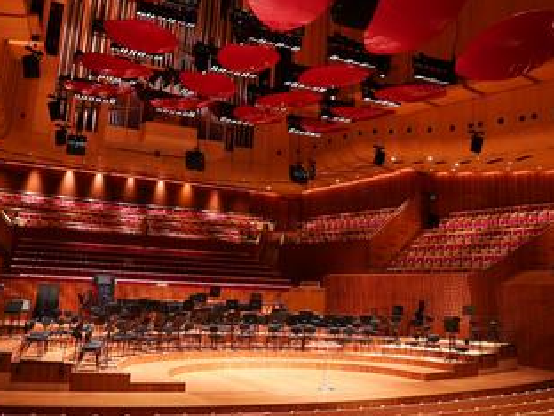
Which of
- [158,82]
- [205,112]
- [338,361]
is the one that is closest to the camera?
[338,361]

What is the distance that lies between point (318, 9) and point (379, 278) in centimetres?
1393

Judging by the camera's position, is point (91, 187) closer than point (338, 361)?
No

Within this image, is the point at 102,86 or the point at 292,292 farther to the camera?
the point at 292,292

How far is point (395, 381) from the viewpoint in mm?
10701

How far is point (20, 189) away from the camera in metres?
20.2

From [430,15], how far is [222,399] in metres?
5.19

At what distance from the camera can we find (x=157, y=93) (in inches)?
720

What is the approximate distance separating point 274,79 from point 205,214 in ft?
31.8

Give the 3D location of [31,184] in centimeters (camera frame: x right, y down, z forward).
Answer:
(-759, -77, 2032)

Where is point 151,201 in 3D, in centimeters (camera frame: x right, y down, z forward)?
(-417, -25, 2200)

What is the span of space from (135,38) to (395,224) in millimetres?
12561

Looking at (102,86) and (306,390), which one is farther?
(102,86)

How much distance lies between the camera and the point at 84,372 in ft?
28.4

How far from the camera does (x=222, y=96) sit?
36.1ft

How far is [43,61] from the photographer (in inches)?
647

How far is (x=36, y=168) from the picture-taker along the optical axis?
67.4 ft

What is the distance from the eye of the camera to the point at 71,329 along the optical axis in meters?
11.8

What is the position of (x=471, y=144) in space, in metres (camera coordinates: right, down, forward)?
(4.50, -1.49, 15.33)

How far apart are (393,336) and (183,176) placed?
978 centimetres

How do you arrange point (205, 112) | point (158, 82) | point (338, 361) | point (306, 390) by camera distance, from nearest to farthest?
point (306, 390) < point (338, 361) < point (158, 82) < point (205, 112)

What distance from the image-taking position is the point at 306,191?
79.4 ft

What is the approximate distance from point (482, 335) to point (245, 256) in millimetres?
9413
